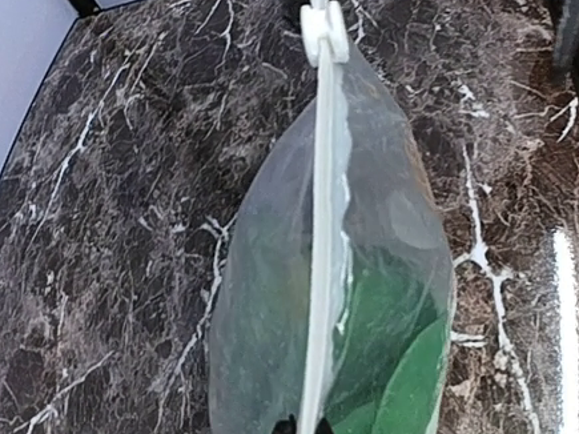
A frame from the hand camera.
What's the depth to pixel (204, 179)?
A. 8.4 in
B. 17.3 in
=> B
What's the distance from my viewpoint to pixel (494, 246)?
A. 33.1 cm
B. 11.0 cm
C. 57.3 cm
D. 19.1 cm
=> A
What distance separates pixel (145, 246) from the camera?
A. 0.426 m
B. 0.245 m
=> A
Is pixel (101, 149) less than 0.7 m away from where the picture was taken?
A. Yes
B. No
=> A
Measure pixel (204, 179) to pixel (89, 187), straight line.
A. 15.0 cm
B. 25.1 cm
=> A
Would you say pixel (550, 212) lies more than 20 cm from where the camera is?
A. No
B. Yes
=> B
